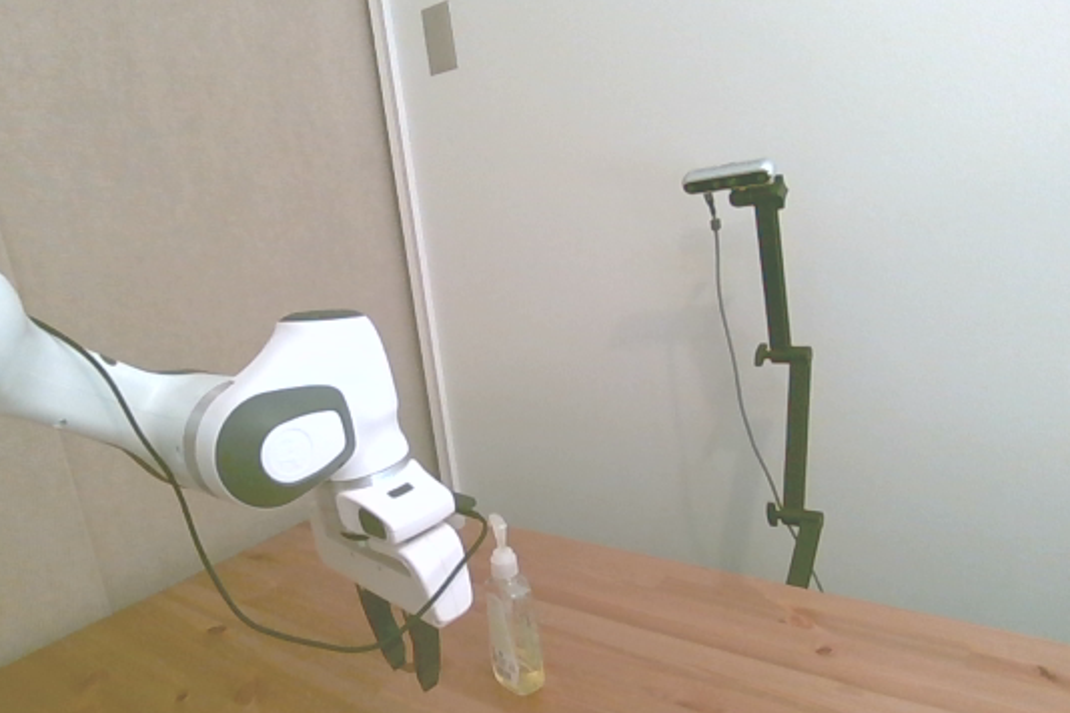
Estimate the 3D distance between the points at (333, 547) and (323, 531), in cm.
1.8
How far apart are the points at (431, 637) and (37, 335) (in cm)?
39.0
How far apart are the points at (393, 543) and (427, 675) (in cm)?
16.3
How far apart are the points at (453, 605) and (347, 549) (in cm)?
13.5
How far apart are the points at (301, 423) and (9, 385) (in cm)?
18.1
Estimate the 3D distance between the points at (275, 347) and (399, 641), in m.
0.32
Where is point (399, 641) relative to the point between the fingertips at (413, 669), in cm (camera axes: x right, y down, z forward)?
-1.5, -2.0, 2.0
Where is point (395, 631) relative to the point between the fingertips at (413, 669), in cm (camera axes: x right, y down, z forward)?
-1.8, -3.1, 1.5
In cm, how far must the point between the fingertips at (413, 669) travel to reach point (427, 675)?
4.1
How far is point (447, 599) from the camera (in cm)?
62.0
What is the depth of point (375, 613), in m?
0.73
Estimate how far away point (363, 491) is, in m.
0.63
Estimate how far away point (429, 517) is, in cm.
61.4
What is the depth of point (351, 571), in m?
0.72
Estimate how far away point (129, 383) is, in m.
0.60
